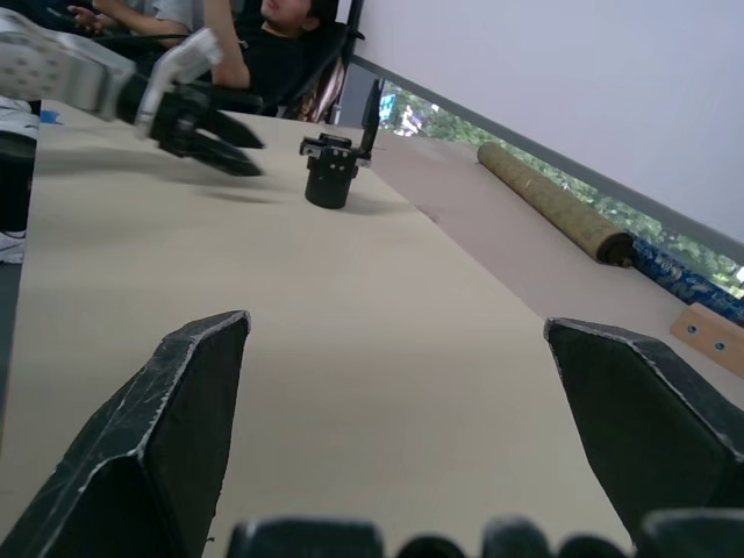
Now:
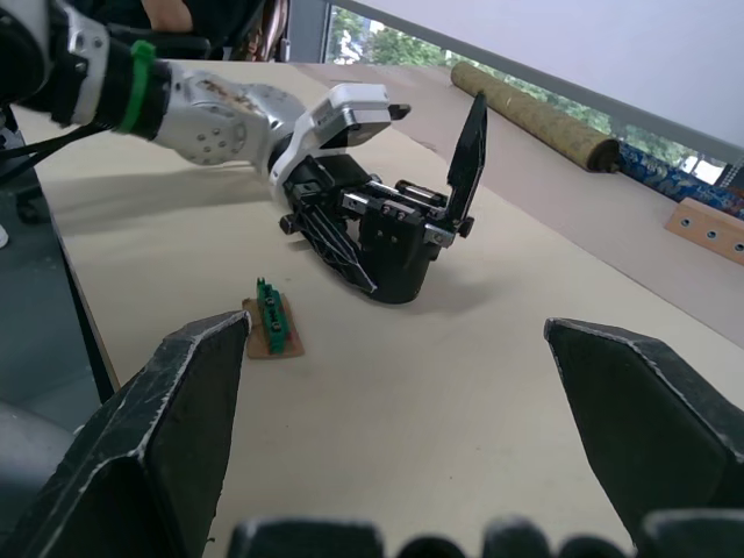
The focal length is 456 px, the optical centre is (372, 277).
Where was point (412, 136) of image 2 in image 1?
[416, 205]
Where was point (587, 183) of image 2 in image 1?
[594, 273]
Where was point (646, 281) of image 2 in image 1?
hidden
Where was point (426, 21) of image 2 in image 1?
[465, 101]
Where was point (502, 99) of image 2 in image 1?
[522, 180]
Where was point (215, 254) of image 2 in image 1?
[168, 288]
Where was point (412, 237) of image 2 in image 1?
moved
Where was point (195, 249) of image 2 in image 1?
[150, 281]
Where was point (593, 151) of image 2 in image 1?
[604, 242]
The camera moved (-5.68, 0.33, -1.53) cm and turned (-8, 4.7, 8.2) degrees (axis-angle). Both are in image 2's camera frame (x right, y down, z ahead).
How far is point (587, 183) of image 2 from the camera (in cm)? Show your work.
Match in image 1: (594, 273)
Lens distortion: small
With the camera's turn undone = (594, 273) rotated by (8, -4.7, -8.2) degrees = (545, 182)
Parallax in x = 545 - 587 = -42 px
Pixels from centre = 545 - 372 = 173 px
Depth = (focal length * move right - pixels from centre * move ahead) / parallax = (456 * (-5.68) - 173 * (-1.53)) / (-42) = (-2590.08 - (-264.69)) / (-42) = -2325.39 / (-42) = 55.4 cm
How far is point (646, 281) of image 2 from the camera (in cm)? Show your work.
Match in image 1: hidden, so can't triangulate
Depth: about 37.7 cm
